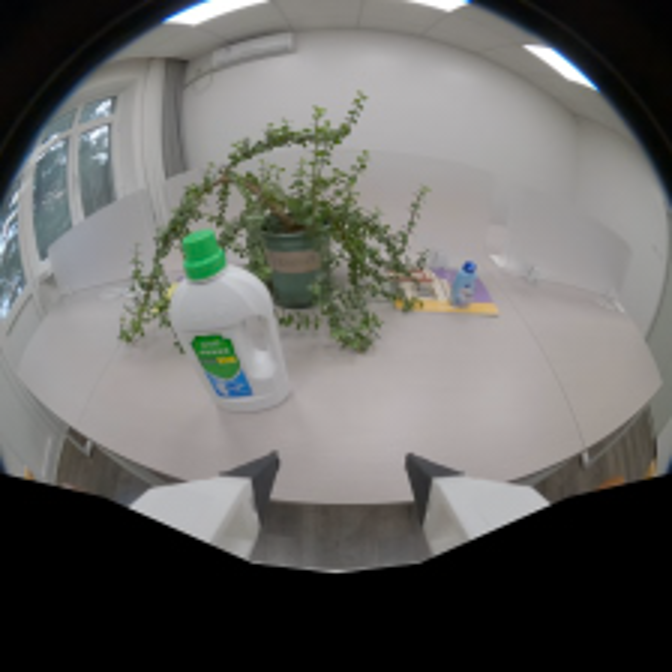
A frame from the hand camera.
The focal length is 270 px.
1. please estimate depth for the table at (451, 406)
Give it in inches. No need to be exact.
approximately 14 in
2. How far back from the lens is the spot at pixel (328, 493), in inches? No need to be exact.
approximately 11 in
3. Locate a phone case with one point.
no phone case in this image
